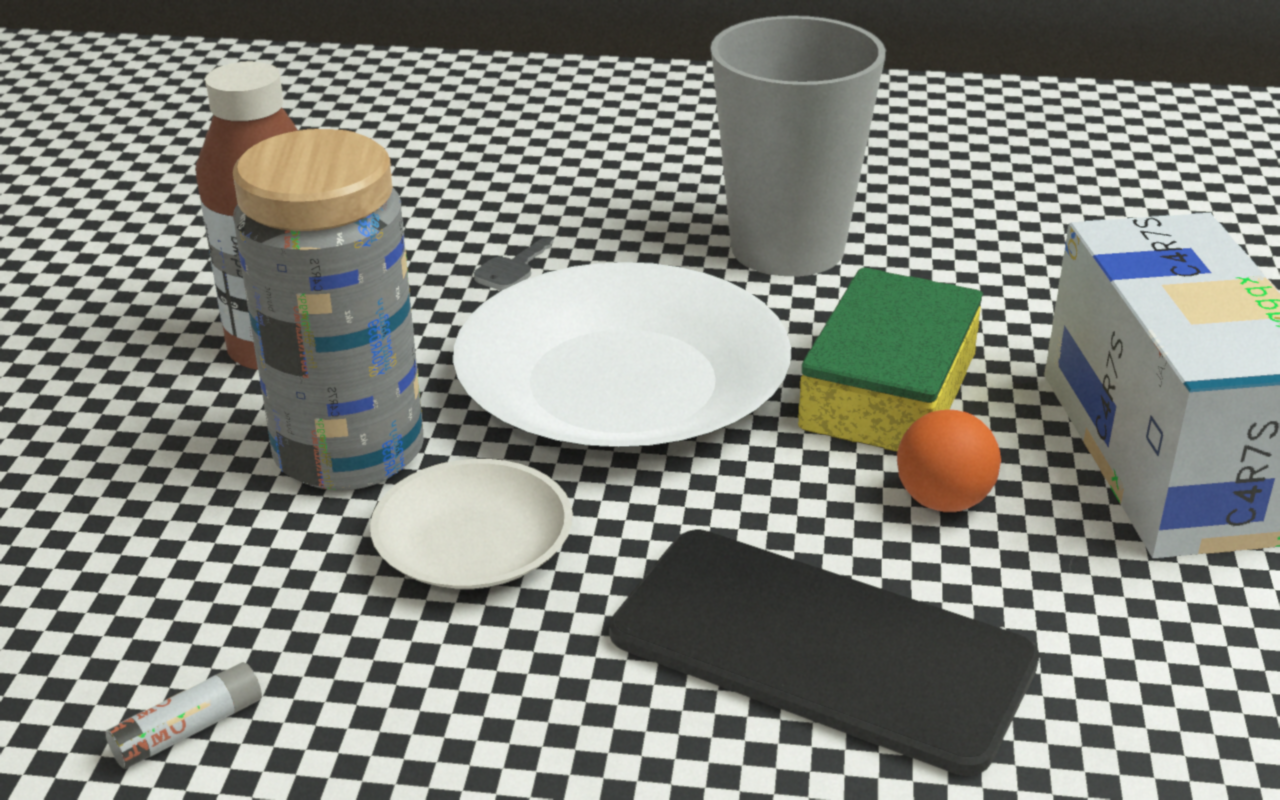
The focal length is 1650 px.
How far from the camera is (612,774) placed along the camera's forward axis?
0.54 metres

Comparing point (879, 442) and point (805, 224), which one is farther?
point (805, 224)

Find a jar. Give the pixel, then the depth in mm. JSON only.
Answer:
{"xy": [329, 306], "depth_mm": 608}

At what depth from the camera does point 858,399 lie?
26.51 inches

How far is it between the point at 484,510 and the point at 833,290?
0.23m

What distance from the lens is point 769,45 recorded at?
0.80 meters

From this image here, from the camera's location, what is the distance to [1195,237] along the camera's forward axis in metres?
0.67

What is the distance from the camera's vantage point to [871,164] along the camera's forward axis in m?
0.90

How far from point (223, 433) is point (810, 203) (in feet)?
0.94

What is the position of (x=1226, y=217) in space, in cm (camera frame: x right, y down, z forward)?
(30.1, -9.4, 84.7)

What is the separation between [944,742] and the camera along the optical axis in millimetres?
538

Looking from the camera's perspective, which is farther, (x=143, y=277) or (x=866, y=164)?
(x=866, y=164)

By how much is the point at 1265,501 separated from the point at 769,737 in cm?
21.4

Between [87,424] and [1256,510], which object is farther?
[87,424]

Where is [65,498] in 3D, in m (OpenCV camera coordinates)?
(-0.229, 0.039, 0.660)

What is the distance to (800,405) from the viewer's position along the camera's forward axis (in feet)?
2.25

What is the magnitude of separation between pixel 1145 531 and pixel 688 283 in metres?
0.24

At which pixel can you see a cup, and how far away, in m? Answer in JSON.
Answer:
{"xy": [793, 136], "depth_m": 0.748}

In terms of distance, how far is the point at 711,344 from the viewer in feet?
2.42
